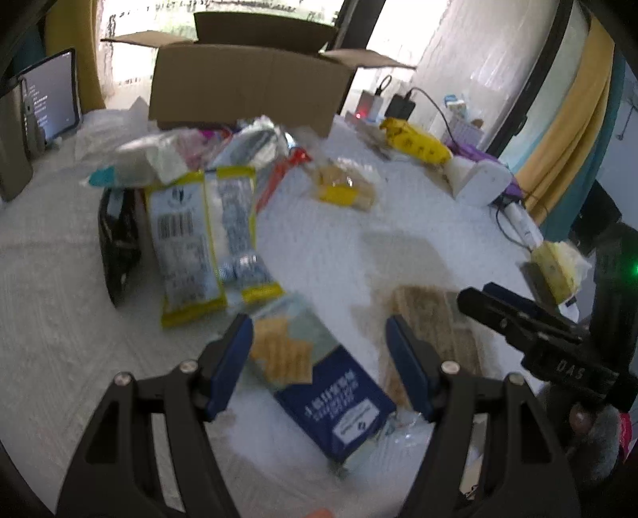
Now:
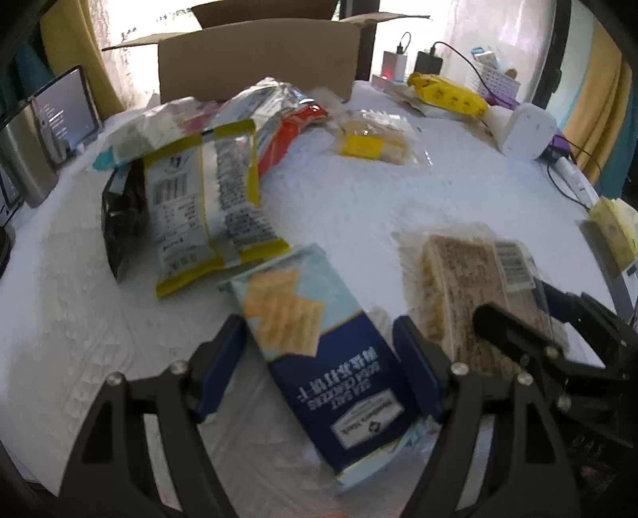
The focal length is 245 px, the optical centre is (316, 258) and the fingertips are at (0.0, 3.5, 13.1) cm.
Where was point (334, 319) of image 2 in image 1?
[321, 353]
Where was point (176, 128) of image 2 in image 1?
[182, 163]
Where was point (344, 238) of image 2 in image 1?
[322, 282]
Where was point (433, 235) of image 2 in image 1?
[397, 283]
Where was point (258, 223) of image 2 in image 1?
[261, 270]
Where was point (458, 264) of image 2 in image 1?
[418, 305]
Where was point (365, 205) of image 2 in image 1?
[338, 251]
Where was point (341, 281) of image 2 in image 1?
[323, 321]
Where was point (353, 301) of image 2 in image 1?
[334, 338]
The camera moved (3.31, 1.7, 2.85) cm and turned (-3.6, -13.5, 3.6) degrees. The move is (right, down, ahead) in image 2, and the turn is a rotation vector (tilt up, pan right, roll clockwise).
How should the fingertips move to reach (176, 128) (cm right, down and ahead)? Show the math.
Same point in image 1: (182, 163)
Lens distortion: too large to triangulate
Depth by eye ≈ 13.1 cm
Right of the camera ≈ -9.7 cm
Down from the camera ≈ -9.0 cm
Offset = (right, down, depth) − fingertips = (-9.7, -9.0, 13.1) − (0.0, 3.5, 13.1) = (-9.7, -12.5, 0.0) cm
If I closed now, would that point be between the fingertips? no
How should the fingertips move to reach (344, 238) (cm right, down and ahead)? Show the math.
Same point in image 1: (322, 282)
Lens distortion: small
With the camera's turn undone = (322, 282) rotated by (3.6, 13.5, -3.6) degrees = (382, 265)
Disparity in x = 382 − 344 = 38 px
Pixels from centre = 382 − 316 = 66 px
Depth = (focal length × move right − pixels from centre × move ahead) ÷ disparity = (245 × 3.31 − 66 × 2.85) ÷ 38 = (810.95 − 188.1) ÷ 38 = 622.85 ÷ 38 = 16.4 cm
Right of the camera = (x − centre x) × depth ÷ focal length = (344 − 316) × 16.4 ÷ 245 = 1.9 cm
Down from the camera = (y − centre y) × depth ÷ focal length = (238 − 258) × 16.4 ÷ 245 = -1.3 cm
Offset = (right, down, depth) − fingertips = (1.9, -1.3, 16.4) − (0.0, 3.5, 13.1) = (1.9, -4.8, 3.3) cm
If I closed now, would that point be between the fingertips? no
